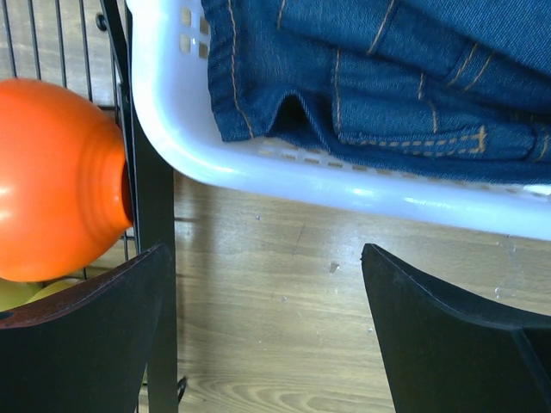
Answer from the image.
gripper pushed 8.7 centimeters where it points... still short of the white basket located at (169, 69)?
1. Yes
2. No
2
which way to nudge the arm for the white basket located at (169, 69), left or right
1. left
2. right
1
